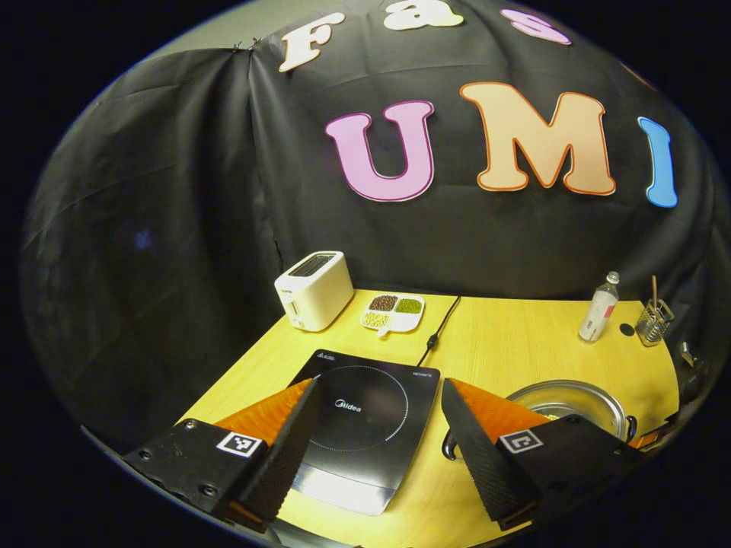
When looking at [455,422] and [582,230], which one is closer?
[455,422]

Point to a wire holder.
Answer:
[652,324]

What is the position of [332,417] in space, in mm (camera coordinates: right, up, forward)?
(-54, -247, 309)

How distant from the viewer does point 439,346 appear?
467mm

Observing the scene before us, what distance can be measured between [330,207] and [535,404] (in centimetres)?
68.1

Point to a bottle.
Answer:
(598,307)

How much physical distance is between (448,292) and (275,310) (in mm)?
614

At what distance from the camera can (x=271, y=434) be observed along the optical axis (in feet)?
0.252

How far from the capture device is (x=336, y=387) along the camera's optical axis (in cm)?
36.4

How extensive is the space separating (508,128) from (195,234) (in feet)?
2.690

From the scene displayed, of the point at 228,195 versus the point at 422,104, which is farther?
the point at 228,195

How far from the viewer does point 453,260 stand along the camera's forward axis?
1.805ft

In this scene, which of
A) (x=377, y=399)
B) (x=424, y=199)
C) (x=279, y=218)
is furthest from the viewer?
(x=279, y=218)

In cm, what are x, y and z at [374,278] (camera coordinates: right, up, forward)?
(2.4, -1.3, 67.6)

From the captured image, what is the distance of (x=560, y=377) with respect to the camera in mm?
311

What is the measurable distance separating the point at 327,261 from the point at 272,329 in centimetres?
25.5

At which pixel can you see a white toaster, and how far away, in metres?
(314, 289), 0.525 metres

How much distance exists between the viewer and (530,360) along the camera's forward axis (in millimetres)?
373

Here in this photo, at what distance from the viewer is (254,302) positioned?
0.773 metres

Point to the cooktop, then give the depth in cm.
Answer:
[366,406], 32.1 cm

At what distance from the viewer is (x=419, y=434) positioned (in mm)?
262
